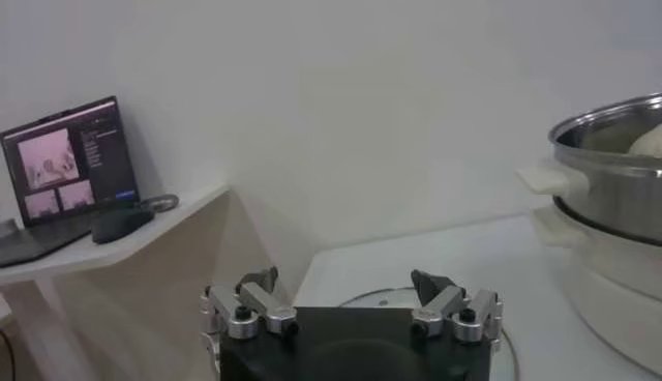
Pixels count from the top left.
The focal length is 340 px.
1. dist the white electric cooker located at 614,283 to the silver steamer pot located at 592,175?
Looks like 0.108 m.
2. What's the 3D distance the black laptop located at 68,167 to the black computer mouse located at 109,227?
Roughly 0.405 m.
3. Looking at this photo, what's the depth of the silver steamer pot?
It's about 0.295 m away.
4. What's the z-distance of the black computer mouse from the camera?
About 0.540 m.
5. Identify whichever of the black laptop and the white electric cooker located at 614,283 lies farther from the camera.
That would be the black laptop.
